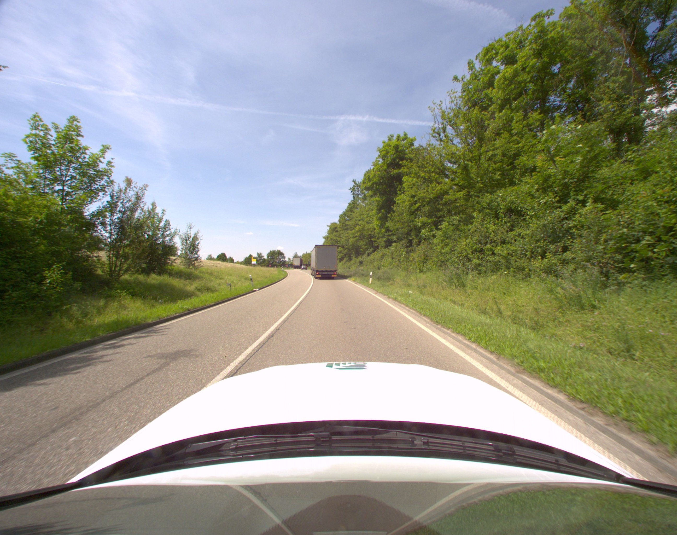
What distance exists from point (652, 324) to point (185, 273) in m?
20.9

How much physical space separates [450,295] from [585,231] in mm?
4571

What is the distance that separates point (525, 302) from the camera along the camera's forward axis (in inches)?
262

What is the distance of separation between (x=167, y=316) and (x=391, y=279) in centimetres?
1540

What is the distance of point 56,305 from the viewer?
8143 millimetres

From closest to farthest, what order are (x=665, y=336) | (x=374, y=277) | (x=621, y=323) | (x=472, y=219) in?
(x=665, y=336) < (x=621, y=323) < (x=472, y=219) < (x=374, y=277)

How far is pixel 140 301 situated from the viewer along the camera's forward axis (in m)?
10.6

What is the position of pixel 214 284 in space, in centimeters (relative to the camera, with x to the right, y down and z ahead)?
(-853, 123, 1679)

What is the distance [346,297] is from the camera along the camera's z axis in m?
12.3

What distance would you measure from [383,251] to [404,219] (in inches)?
304

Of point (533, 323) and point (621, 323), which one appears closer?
point (621, 323)

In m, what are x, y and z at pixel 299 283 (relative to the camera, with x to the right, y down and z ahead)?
(-4.10, 1.58, 23.81)

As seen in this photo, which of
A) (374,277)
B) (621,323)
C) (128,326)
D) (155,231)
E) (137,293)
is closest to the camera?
(621,323)

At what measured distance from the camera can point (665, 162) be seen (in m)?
4.96

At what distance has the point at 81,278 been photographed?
10103 mm

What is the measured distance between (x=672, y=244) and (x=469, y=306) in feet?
14.7

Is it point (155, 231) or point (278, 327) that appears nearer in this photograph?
point (278, 327)

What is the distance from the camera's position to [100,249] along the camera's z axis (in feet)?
36.7

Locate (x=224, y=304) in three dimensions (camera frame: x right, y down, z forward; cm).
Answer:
(-523, 168, 1114)

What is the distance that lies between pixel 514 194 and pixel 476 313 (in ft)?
17.1

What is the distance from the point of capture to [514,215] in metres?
10.0

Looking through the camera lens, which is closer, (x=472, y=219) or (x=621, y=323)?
(x=621, y=323)

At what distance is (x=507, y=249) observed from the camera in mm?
9148
